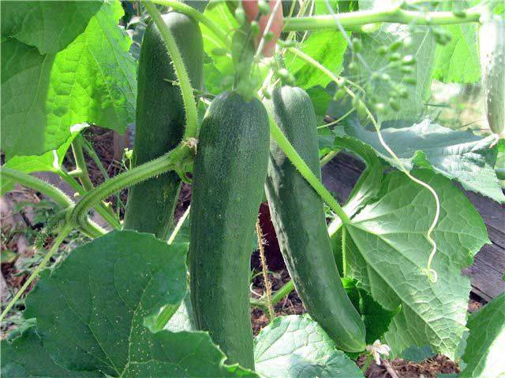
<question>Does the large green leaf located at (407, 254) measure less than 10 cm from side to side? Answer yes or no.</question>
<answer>no</answer>
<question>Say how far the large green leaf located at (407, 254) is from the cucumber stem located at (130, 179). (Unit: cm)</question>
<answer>about 28.4 cm</answer>
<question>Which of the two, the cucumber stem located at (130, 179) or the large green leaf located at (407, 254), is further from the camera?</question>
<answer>the large green leaf</answer>
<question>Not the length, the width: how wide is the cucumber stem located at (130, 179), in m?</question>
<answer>about 0.011 m</answer>
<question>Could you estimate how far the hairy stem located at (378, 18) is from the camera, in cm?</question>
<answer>about 56.7 cm</answer>
